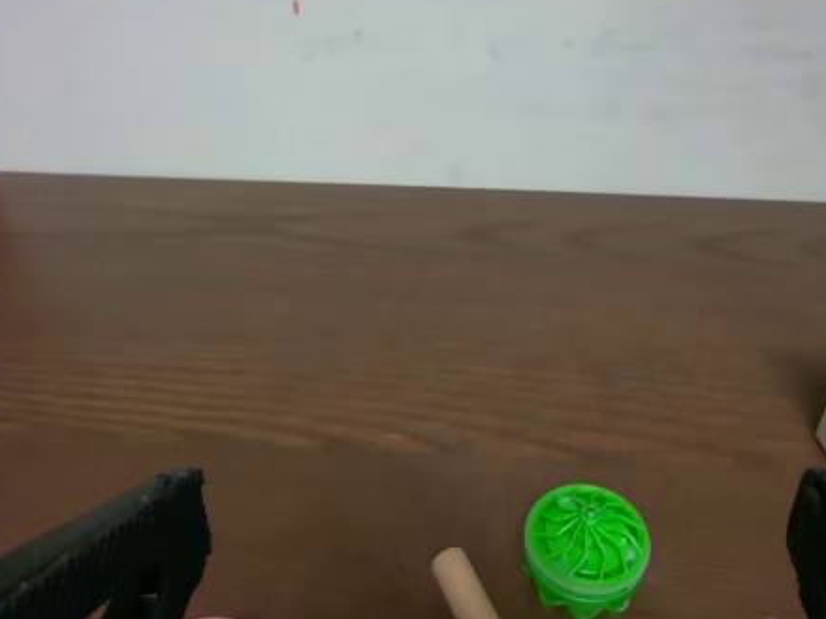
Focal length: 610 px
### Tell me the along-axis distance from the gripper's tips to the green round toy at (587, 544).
About 0.102 metres.

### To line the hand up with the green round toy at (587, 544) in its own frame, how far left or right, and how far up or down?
0.040 metres right, then 0.127 metres down.

